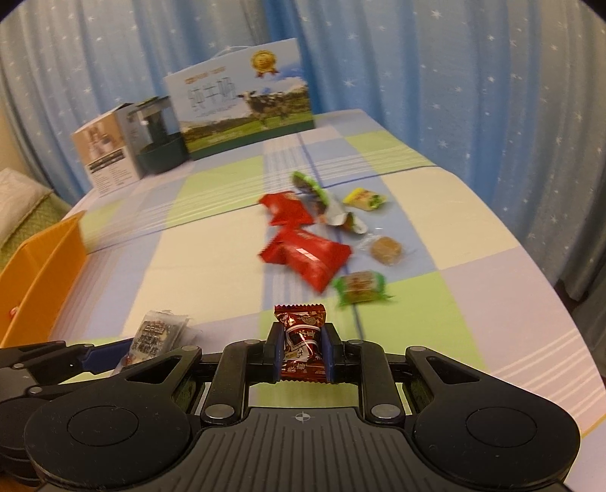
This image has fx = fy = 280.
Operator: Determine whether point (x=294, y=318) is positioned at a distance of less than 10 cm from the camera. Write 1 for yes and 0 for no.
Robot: 0
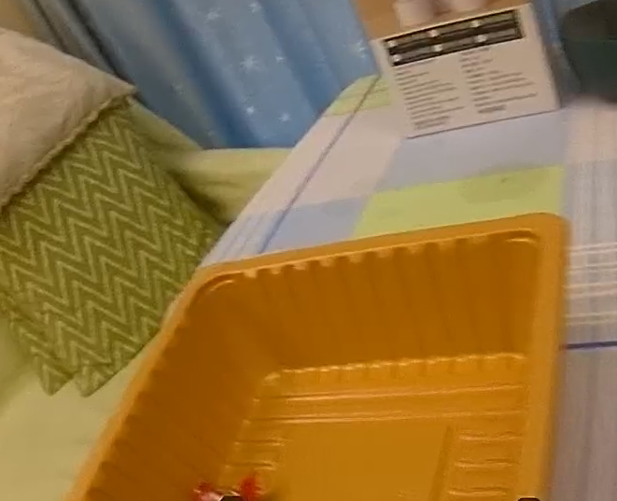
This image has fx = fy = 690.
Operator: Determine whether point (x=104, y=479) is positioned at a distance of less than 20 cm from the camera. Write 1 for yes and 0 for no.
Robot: 0
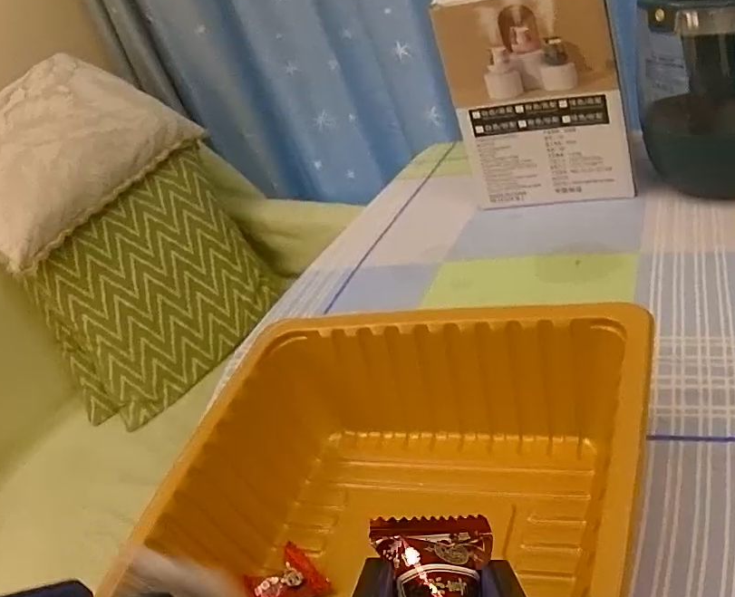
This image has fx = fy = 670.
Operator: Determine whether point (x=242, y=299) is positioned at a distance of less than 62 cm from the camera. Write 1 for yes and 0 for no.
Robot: 0
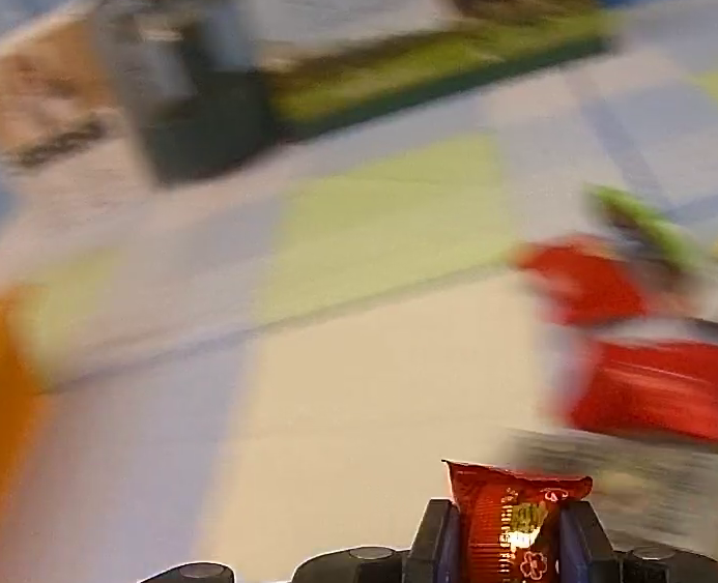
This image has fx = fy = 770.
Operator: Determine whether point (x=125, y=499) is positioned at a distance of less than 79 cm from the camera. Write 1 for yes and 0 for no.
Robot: 1
